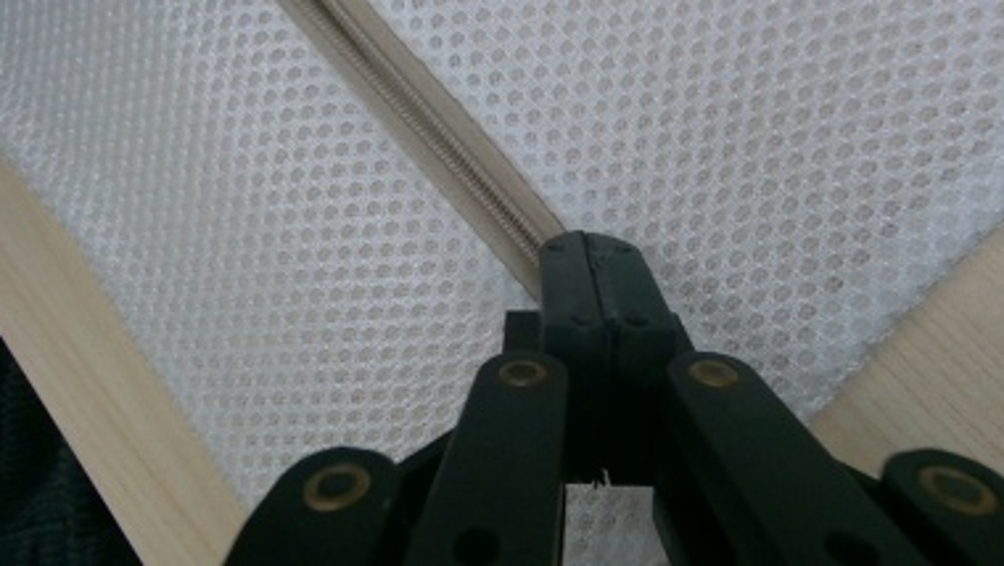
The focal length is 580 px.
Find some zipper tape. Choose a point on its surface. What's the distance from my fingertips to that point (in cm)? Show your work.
Where the fingertips would meet: pixel (580, 281), depth ≈ 11.2 cm
Zipper tape: pixel (413, 91), depth ≈ 12.2 cm
Forward = object depth − fingertip depth = 12.2 − 11.2 = 1.0 cm
Right of the fingertips ≈ -3.5 cm
Down from the fingertips ≈ -4.0 cm
Total distance = √(forward² + right² + down²) = √(1.0² + (-3.5)² + (-4.0)²) = 5.4 cm
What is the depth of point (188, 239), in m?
0.130
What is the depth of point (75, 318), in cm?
13.5
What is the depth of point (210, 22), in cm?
13.3
